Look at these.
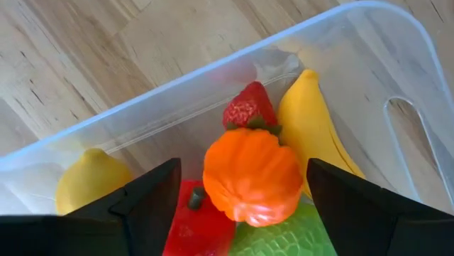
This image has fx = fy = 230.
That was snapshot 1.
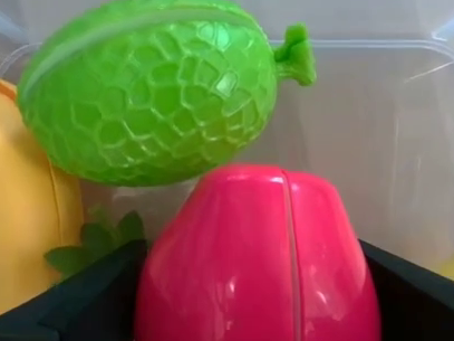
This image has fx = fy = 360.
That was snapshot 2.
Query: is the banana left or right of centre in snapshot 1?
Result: right
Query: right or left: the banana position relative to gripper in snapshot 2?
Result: left
